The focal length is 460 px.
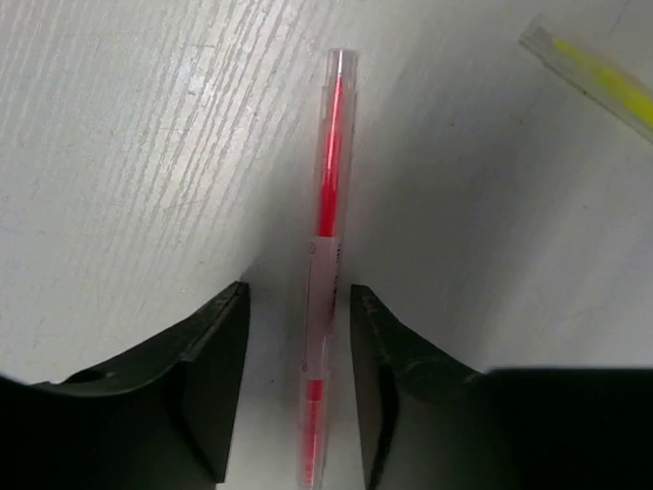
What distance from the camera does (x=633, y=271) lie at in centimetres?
14.8

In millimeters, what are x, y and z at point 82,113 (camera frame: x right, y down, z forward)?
(-73, -39, 134)

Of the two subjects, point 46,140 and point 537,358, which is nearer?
point 46,140

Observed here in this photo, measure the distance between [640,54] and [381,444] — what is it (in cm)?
13.0

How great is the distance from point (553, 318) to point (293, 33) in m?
0.121

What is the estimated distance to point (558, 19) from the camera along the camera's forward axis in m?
0.128

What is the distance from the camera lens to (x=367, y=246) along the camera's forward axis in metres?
0.146

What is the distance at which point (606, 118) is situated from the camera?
0.136 meters

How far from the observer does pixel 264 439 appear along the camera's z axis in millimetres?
165

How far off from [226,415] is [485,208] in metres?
0.096

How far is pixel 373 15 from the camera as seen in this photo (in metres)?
0.128

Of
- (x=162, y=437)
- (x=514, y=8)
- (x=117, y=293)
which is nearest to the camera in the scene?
(x=162, y=437)

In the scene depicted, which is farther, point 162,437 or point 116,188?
point 116,188

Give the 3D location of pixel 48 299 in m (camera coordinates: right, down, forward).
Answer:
(-0.093, 0.018, 0.150)

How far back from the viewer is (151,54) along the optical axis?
130 millimetres

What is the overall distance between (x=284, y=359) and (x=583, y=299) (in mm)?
100

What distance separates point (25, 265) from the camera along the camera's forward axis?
0.147 m

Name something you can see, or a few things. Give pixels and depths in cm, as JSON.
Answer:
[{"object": "red pen", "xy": [331, 179], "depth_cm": 13.9}]
